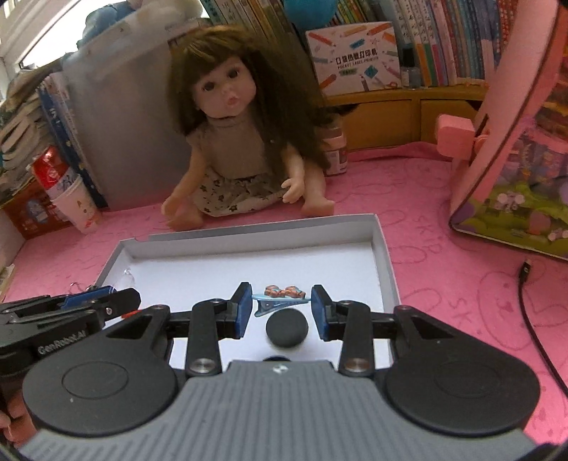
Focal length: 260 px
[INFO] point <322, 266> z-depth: 23.8 centimeters
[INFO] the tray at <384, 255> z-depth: 19.6 centimeters
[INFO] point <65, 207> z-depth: 35.5 centimeters
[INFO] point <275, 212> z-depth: 31.0 centimeters
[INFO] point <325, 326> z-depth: 9.8 centimeters
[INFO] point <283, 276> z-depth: 24.0 centimeters
